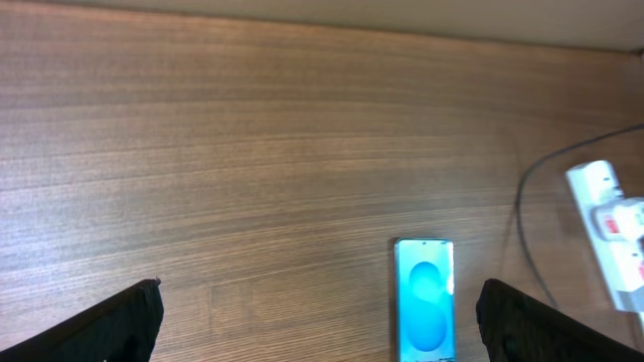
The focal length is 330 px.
1. Give me the fingertip distance to the phone at column 424, row 255. In cm, please. Number only.
30.2
